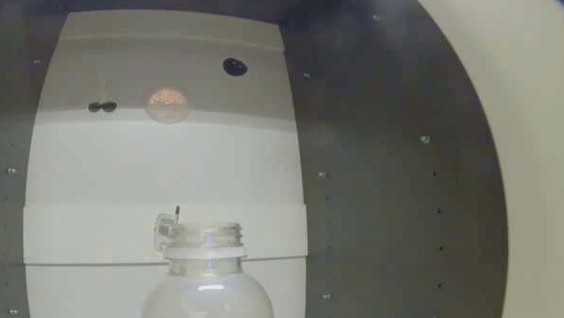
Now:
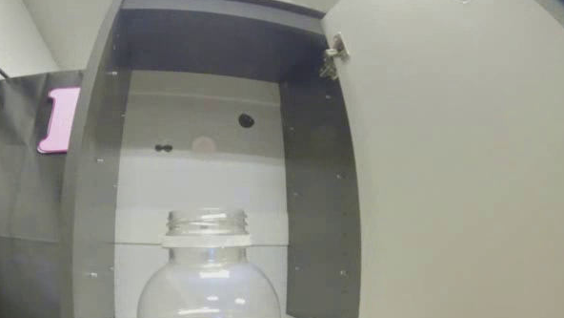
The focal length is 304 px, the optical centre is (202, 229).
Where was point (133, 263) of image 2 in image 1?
[56, 295]
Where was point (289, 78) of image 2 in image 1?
[297, 14]
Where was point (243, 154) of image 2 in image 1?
[232, 113]
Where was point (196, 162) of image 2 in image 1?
[156, 126]
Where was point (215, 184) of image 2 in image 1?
[188, 160]
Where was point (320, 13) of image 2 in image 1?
out of view
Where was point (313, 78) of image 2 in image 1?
[345, 1]
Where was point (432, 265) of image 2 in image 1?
out of view
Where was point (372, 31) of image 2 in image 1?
out of view
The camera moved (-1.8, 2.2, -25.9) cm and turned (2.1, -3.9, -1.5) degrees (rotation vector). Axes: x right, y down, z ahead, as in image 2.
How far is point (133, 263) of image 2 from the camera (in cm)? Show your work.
Match in image 1: (56, 295)
Lens distortion: too large to triangulate
Estimated depth: about 60.0 cm
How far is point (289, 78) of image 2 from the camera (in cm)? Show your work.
Match in image 1: (297, 14)
Lens distortion: too large to triangulate
Estimated depth: about 62.3 cm
